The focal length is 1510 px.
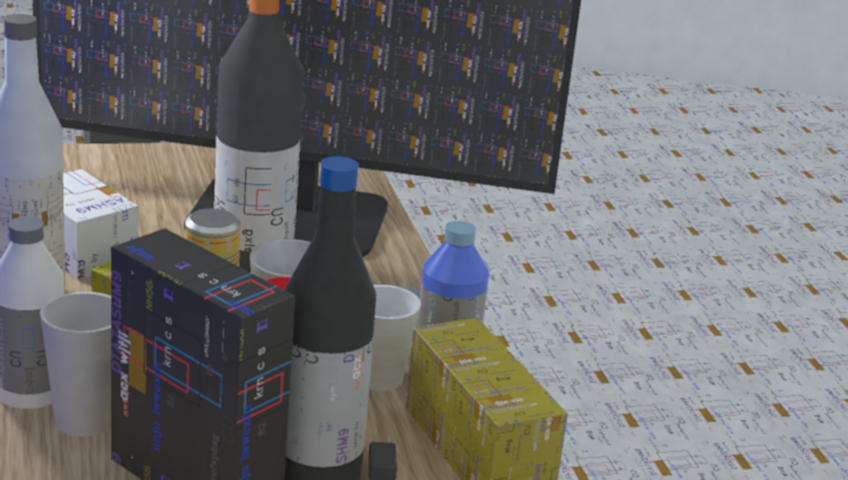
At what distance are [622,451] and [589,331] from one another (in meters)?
0.470

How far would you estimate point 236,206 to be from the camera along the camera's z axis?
1605mm

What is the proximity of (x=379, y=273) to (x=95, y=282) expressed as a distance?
31.3cm

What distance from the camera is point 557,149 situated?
67.45 inches

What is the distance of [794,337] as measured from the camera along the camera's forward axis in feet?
11.154

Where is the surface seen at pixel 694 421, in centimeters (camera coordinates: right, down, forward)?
(54.3, 36.4, 304.0)

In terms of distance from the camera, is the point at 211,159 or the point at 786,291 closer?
the point at 211,159

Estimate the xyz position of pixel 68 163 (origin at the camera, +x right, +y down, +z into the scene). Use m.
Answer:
(-0.443, -0.095, 1.887)

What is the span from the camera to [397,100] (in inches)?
67.47

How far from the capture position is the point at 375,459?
4.377ft

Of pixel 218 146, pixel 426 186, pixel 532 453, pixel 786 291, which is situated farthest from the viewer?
pixel 426 186

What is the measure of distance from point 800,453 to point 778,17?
2.207 m

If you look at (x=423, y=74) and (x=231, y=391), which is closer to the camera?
(x=231, y=391)

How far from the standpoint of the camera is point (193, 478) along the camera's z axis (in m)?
1.248

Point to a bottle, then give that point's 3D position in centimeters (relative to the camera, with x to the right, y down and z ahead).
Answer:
(330, 339), at (-7.5, 8.0, 122.1)

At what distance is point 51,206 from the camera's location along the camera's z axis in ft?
4.937

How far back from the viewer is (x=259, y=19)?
1.542 meters

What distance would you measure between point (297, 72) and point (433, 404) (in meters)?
0.398
